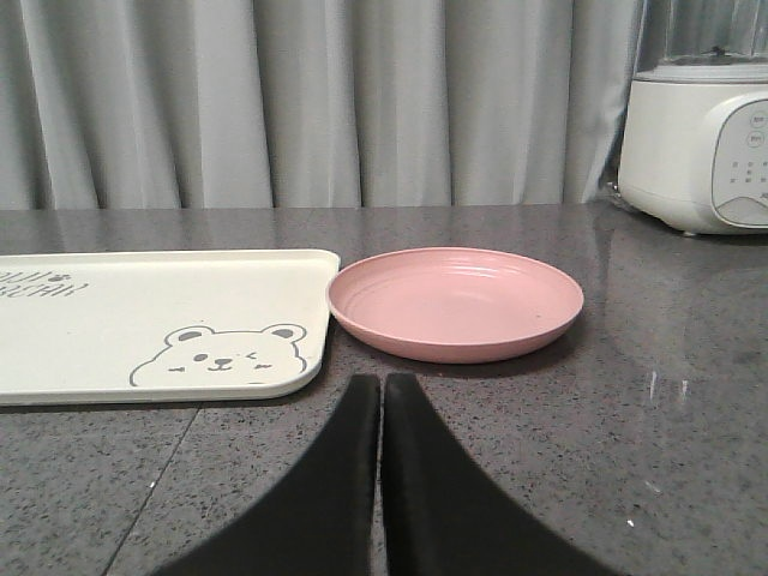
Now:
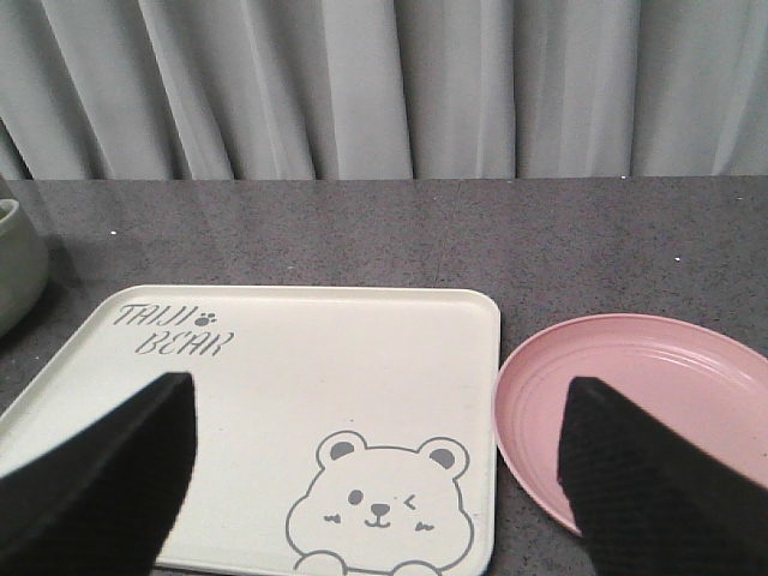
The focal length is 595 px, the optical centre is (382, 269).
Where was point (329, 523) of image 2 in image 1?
[173, 372]
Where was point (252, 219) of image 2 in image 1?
[115, 230]
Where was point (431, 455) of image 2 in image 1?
[273, 332]
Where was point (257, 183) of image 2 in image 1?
[121, 211]
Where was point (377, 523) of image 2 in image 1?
[219, 368]
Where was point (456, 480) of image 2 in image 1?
[294, 343]
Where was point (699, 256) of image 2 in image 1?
[500, 240]
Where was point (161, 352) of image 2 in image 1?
[10, 296]
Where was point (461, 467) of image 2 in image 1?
[299, 336]
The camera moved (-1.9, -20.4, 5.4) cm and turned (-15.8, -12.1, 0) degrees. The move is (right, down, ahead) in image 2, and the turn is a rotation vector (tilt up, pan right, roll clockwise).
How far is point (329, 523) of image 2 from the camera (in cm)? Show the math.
Same point in image 1: (173, 372)
Lens distortion: small
With the camera's turn undone = (173, 372) rotated by (15.8, 12.1, 0) degrees = (308, 205)
Shift in y = 205 − 523 = -318 px
Pixels from centre = 205 − 269 = -64 px
Depth = (focal length × move down − pixels from centre × move ahead) / shift = (595 × (-20.4) − (-64) × 5.4) / (-318) = (-12138 − (-345.6)) / (-318) = -11792.4 / (-318) = 37.1 cm
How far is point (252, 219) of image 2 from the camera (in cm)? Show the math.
Same point in image 1: (115, 230)
Lens distortion: small
With the camera's turn undone = (115, 230) rotated by (15.8, 12.1, 0) degrees = (245, 66)
Shift in y = 66 − 219 = -153 px
Pixels from centre = 66 − 269 = -203 px
Depth = (focal length × move down − pixels from centre × move ahead) / shift = (595 × (-20.4) − (-203) × 5.4) / (-153) = (-12138 − (-1096.2)) / (-153) = -11041.8 / (-153) = 72.2 cm
